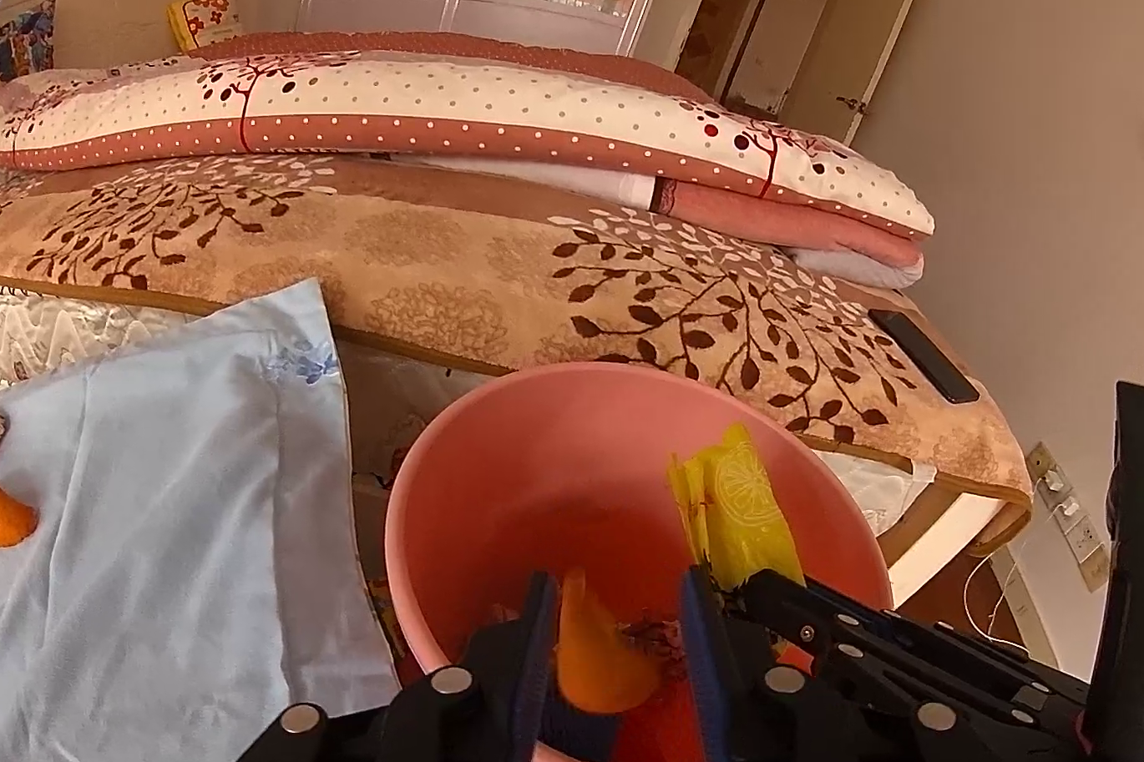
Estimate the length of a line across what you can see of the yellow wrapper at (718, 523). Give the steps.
Real size: about 3.6 cm
Edges: (686, 536), (776, 500)
Size in pixels = sqrt((776 - 686)^2 + (536 - 500)^2) = 97 px
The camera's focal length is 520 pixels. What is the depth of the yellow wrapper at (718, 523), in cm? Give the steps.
Distance = focal length * real size / size in pixels = 520 * 3.6 / 97 = 19.3 cm
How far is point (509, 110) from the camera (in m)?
0.429
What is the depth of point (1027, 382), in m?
1.096
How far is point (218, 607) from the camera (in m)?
0.147
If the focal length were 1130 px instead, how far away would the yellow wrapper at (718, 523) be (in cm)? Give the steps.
Distance = focal length * real size / size in pixels = 1130 * 3.6 / 97 = 41.9 cm
